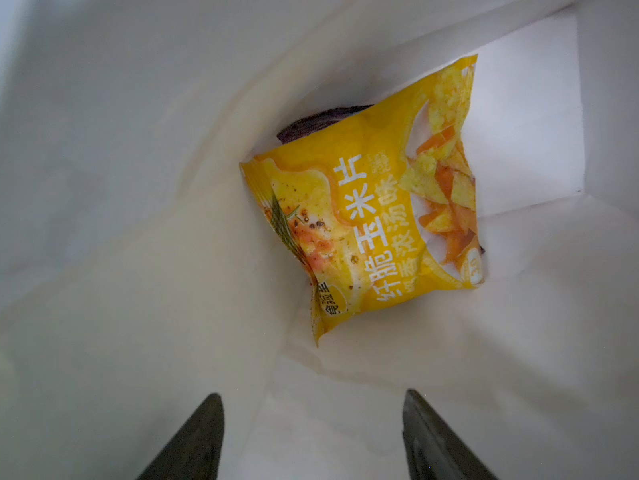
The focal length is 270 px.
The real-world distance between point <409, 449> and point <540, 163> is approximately 17.8 cm.
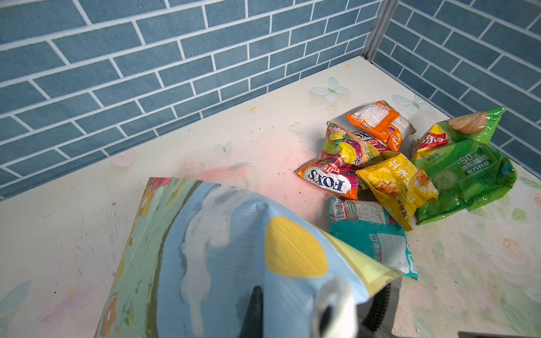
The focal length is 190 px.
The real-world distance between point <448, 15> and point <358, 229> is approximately 61.0 cm.
